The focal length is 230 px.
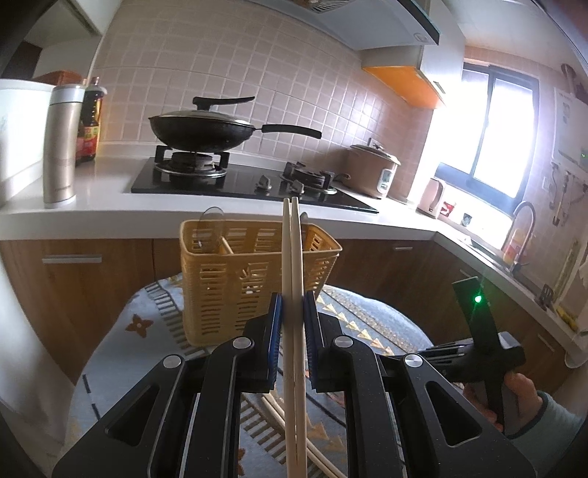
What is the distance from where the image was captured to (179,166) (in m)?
0.527

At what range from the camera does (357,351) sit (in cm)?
7.1

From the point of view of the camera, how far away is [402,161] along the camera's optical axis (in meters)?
1.340

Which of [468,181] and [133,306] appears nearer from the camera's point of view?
[133,306]

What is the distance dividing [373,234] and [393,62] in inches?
35.18

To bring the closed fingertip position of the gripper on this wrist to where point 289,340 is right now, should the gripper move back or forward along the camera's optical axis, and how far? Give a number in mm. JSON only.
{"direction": "back", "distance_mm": 26}

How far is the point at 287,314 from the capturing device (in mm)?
111

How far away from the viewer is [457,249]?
78.5 centimetres

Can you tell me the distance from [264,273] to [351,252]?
0.446m

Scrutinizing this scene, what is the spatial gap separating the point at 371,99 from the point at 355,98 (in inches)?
5.11

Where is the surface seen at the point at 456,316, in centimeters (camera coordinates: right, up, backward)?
(73.4, -32.6, -78.6)

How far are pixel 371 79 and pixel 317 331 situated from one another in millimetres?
1384

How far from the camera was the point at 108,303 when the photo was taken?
1.091 feet

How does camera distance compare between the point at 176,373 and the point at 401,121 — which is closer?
the point at 176,373

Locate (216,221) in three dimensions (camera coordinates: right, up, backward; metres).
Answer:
(-0.089, 0.026, -0.250)

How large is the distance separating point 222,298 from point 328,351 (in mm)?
178

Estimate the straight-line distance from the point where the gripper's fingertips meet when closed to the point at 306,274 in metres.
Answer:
0.138

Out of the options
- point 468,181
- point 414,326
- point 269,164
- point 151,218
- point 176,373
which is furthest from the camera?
point 468,181

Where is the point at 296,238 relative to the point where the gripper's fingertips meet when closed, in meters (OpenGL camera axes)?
(0.002, 0.038, -0.006)

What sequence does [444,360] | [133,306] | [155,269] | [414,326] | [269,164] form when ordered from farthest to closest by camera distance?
[269,164] > [414,326] > [155,269] > [133,306] > [444,360]

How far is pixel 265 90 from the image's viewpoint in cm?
79.6

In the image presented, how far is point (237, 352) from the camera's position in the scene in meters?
0.072

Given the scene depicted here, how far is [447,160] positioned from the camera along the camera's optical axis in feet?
4.303

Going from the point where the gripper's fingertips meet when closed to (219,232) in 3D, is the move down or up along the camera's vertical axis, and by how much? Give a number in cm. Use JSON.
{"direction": "up", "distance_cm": 4.9}

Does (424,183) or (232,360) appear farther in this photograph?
(424,183)

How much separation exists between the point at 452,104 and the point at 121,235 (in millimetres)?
1632

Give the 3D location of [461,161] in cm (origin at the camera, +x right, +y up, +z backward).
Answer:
(120.5, 59.4, -121.8)
